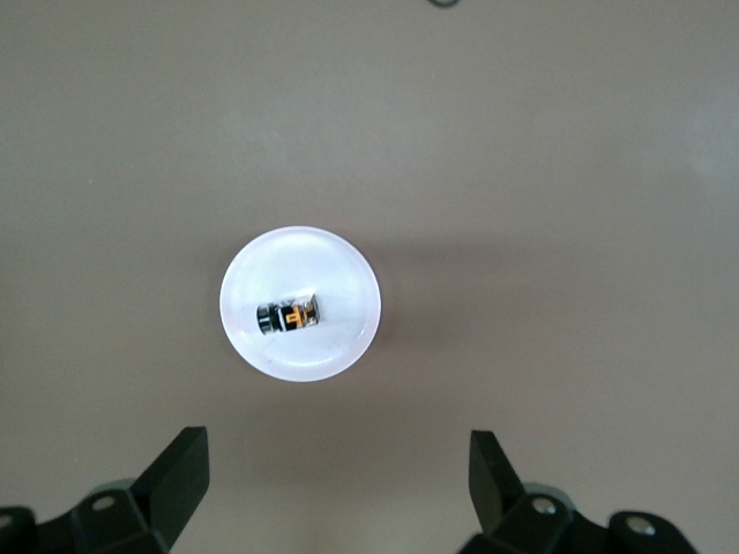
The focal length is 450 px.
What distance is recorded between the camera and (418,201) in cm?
51.5

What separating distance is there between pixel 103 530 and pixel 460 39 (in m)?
0.522

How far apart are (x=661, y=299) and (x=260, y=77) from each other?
543 mm

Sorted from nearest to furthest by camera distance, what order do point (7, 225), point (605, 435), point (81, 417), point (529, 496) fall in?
point (529, 496)
point (7, 225)
point (81, 417)
point (605, 435)

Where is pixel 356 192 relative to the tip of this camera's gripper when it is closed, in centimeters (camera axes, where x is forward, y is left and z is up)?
(34.6, 0.8, 15.9)

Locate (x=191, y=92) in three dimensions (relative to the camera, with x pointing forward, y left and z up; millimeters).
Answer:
(481, 197, 202)

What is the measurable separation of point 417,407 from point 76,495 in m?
0.450

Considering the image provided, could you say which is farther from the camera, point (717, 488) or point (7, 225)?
point (717, 488)

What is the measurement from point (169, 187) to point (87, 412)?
0.298m

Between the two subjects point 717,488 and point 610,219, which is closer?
point 610,219

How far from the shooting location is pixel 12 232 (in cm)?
50.0

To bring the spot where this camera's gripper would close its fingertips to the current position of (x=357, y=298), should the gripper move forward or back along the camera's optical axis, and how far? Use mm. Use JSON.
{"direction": "forward", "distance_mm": 362}

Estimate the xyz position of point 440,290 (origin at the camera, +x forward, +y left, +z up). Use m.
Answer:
(0.536, -0.081, -0.014)

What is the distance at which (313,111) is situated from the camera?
0.491 m

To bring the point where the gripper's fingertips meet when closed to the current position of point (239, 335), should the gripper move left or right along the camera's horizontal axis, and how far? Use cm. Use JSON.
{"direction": "left", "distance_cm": 14.5}

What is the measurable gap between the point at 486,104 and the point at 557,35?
4.14 inches

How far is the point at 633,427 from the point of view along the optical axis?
1.912 feet

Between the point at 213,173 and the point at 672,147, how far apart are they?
53.0 cm

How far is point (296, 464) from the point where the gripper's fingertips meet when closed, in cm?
45.4

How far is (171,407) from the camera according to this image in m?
0.549

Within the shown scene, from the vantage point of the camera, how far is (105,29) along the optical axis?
465mm

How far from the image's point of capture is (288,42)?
0.476m

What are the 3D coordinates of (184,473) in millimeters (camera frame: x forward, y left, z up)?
(130, 55, -57)

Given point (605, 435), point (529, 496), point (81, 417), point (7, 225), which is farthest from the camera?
point (605, 435)

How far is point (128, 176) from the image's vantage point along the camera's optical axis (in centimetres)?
49.5

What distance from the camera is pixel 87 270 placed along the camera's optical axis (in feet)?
1.681
